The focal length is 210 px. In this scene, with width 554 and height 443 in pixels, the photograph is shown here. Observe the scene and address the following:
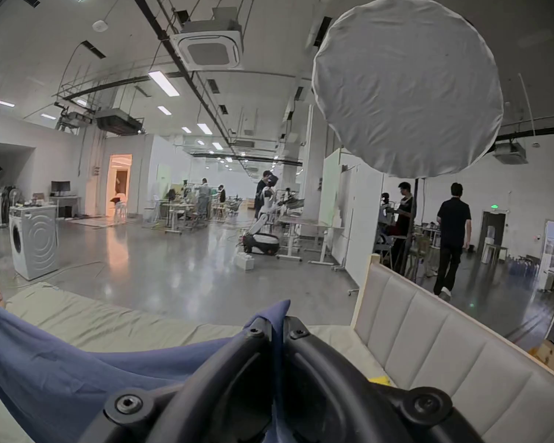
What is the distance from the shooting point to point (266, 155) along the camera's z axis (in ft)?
23.98

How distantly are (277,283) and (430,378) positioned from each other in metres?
2.37

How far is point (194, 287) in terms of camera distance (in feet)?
7.44

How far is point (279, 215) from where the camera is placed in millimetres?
4570

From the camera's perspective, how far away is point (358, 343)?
0.79 meters

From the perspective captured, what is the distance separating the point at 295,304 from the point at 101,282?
234.6 cm

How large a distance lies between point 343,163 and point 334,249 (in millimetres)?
1758

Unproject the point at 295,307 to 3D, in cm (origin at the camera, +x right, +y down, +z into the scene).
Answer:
(19.3, 90.1, 206.9)

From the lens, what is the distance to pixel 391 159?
0.86 meters

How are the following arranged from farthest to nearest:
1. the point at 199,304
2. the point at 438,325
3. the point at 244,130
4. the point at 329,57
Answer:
the point at 244,130
the point at 199,304
the point at 329,57
the point at 438,325

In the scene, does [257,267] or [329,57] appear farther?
[257,267]

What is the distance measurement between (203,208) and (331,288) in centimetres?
479.1

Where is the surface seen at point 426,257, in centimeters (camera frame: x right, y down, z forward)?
(298.2, 69.7, 345.0)

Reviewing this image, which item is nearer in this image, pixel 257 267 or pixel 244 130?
pixel 257 267

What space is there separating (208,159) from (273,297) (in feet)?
20.46

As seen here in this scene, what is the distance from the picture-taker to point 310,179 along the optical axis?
570.9 cm

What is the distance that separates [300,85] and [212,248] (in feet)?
17.21

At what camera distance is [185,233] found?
16.438 feet

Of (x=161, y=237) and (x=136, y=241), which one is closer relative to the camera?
(x=136, y=241)

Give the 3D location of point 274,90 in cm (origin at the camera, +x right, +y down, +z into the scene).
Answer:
(-8.1, -428.4, 598.3)

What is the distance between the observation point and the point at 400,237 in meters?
3.19

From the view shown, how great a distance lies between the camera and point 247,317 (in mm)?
1782

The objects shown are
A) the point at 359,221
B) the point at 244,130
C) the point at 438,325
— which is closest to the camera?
the point at 438,325
